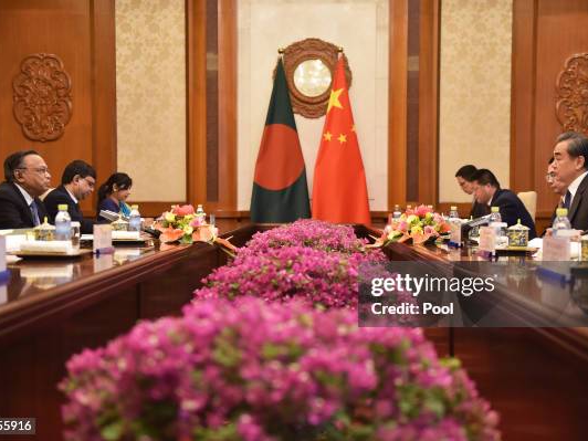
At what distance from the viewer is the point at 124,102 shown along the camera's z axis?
22.6 feet

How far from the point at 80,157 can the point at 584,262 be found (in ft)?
18.7

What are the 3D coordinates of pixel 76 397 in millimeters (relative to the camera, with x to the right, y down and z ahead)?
(-217, 176, 705)

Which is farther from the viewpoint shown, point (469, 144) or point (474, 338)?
point (469, 144)

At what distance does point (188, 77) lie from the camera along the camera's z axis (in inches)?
269

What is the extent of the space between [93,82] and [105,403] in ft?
21.7

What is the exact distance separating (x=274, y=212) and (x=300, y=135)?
0.84 meters

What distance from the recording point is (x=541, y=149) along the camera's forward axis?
22.2ft

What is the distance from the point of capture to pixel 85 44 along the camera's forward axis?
6885 millimetres

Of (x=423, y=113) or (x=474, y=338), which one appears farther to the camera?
(x=423, y=113)

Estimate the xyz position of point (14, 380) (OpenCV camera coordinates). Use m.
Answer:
(-0.62, 0.35, 1.56)

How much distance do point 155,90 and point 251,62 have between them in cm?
98

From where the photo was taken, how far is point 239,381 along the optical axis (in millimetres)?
653

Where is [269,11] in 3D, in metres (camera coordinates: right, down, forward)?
(-0.24, -2.05, 6.93)

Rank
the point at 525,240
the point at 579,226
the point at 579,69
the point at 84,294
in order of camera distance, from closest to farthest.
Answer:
the point at 84,294
the point at 525,240
the point at 579,226
the point at 579,69

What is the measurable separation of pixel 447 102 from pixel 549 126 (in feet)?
3.33

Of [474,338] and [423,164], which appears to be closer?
[474,338]

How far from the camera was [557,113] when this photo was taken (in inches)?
266

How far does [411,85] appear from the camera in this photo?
6803mm

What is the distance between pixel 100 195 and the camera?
18.0 feet

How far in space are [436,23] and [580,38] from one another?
55.2 inches

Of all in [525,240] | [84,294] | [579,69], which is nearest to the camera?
[84,294]

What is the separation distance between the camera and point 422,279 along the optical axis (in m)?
1.89
